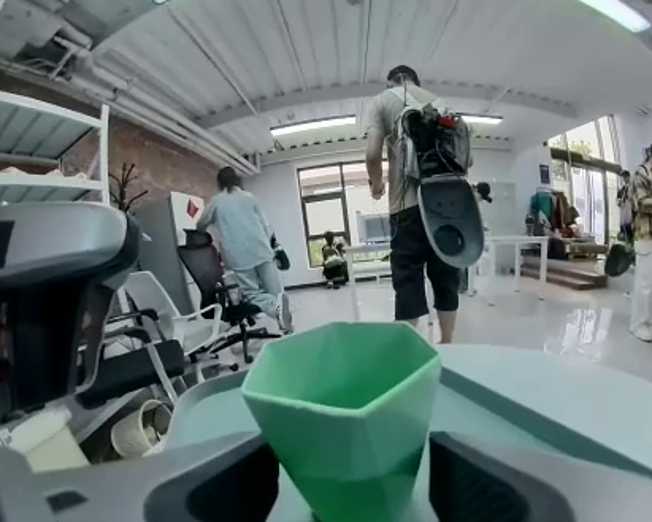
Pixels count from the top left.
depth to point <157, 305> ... 131.3 cm
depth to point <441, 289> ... 123.2 cm
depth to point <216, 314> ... 157.1 cm
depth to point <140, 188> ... 230.9 cm
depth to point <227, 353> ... 199.3 cm
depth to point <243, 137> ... 397.1 cm
